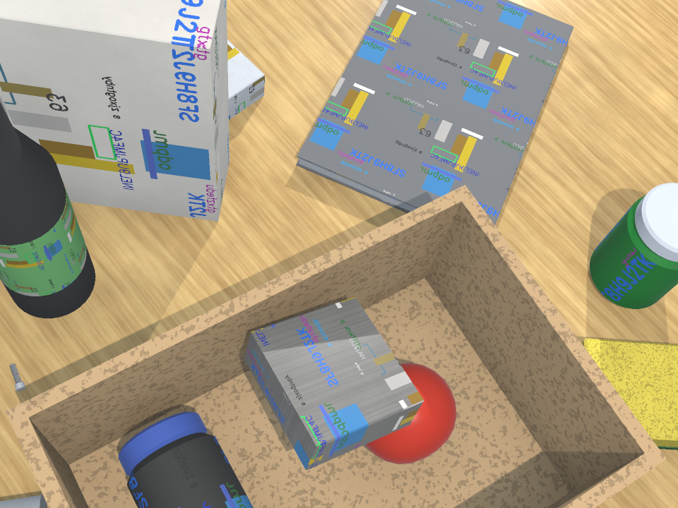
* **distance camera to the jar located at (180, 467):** 49.2 centimetres
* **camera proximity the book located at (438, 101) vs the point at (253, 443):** the point at (253, 443)
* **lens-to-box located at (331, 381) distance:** 48.4 centimetres
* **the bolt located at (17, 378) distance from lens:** 56.4 centimetres
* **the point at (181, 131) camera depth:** 53.2 centimetres
